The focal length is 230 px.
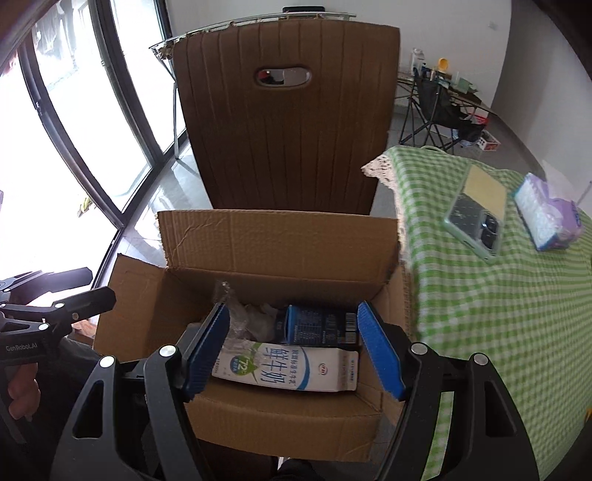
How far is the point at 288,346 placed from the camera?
0.330m

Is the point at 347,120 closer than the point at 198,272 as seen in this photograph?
No

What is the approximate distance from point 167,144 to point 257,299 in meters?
1.794

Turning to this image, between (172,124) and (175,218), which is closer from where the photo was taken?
(175,218)

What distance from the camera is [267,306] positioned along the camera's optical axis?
0.385m

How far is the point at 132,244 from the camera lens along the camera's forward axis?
1155mm

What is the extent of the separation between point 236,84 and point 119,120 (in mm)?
1349

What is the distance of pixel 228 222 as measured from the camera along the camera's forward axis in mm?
255

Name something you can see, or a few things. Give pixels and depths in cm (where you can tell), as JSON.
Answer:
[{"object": "green check cloth", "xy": [500, 315]}, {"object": "white milk carton", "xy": [286, 368], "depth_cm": 31.0}, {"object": "tissue pack", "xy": [548, 218]}, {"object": "phone", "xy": [476, 222], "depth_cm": 19.3}, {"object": "dark blue carton", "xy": [322, 326], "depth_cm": 32.6}]

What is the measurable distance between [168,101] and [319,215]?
192.5 centimetres

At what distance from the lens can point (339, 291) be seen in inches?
11.28

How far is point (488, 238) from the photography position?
0.182 m

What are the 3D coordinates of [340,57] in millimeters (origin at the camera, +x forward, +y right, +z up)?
(268, 73, 300)

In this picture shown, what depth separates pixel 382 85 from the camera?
281 millimetres

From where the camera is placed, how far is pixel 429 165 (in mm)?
249

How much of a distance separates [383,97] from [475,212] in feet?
0.759

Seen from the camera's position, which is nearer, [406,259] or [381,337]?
[381,337]

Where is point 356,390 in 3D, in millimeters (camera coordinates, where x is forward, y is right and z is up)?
(314, 103, -244)
